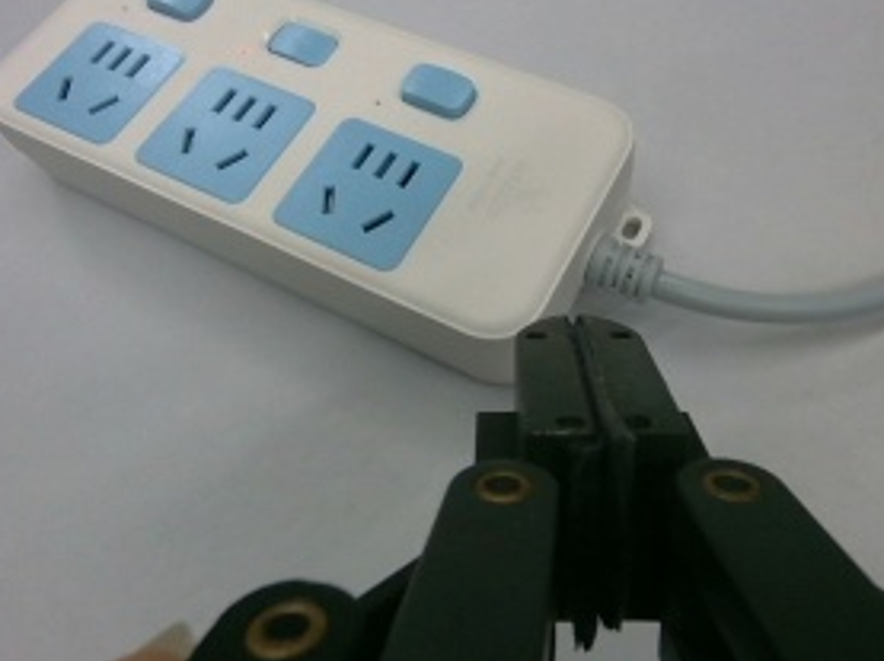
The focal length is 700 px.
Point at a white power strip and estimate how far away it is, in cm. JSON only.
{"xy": [400, 174], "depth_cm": 16.3}
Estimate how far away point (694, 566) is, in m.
0.07
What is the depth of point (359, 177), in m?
0.16
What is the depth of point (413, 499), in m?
0.16
